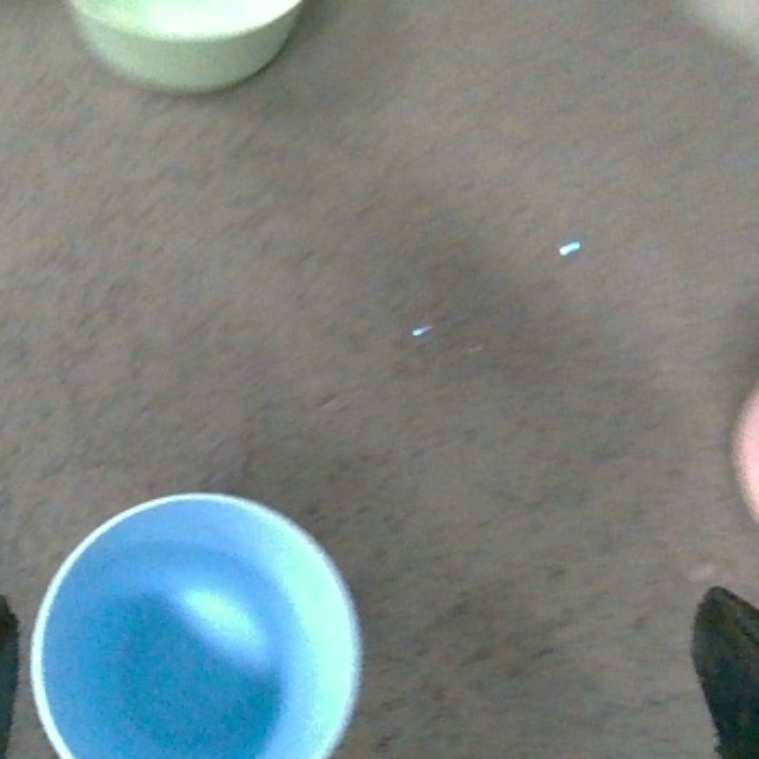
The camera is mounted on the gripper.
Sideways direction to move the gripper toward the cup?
left
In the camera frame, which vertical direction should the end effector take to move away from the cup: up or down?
up
